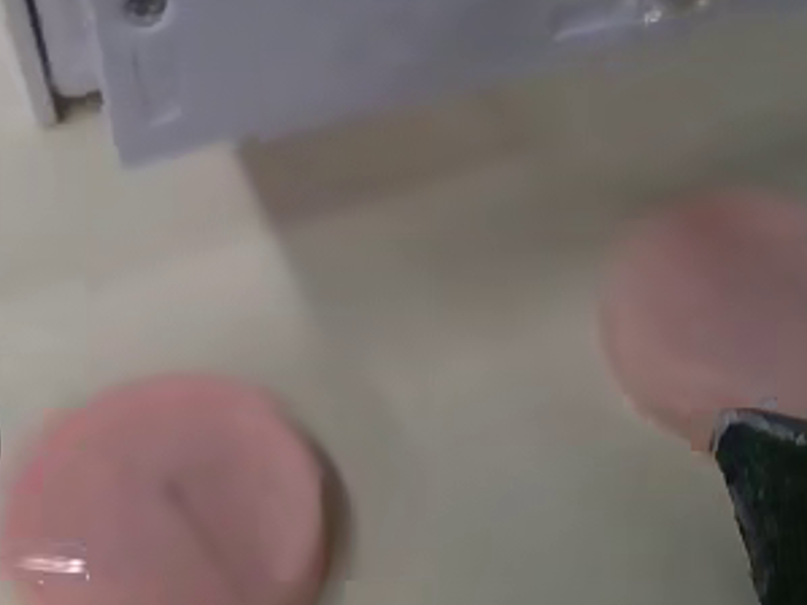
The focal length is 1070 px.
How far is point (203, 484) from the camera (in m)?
0.181
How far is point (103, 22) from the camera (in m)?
0.137
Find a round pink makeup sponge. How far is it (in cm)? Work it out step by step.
Position in the image: (165, 506)
Endpoints: (1, 534), (325, 534)
Size in pixels = 325 - 1 = 324 px
Actual size ≈ 5.4 cm
Distance from the camera = focal length × actual size / size in pixels = 1070 × 5.4 / 324 = 17.8 cm
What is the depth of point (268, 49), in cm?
14.7
